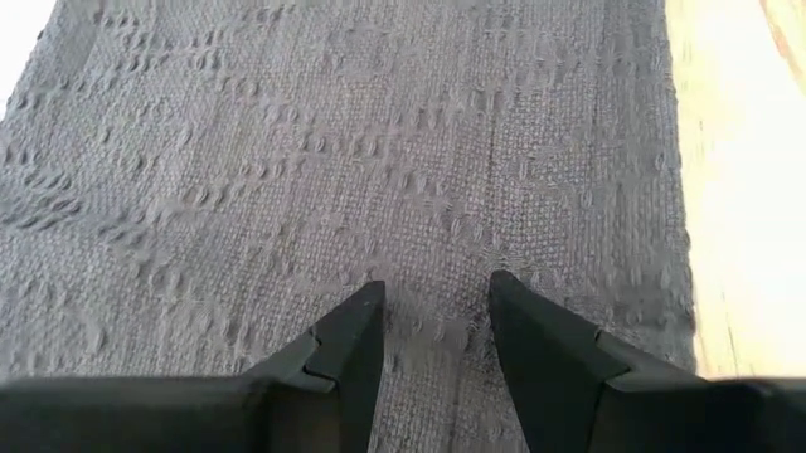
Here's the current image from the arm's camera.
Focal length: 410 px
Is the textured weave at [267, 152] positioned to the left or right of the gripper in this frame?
left

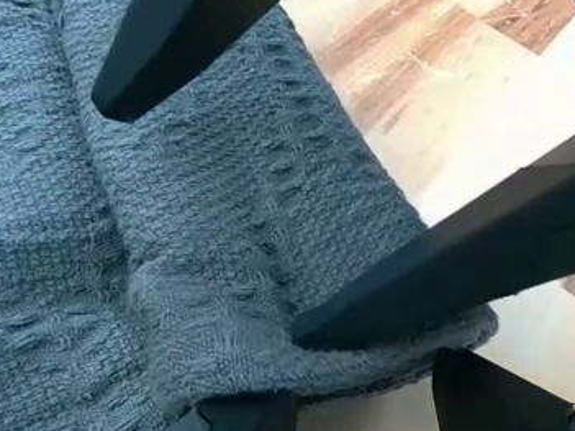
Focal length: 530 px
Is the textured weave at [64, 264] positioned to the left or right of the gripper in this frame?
left

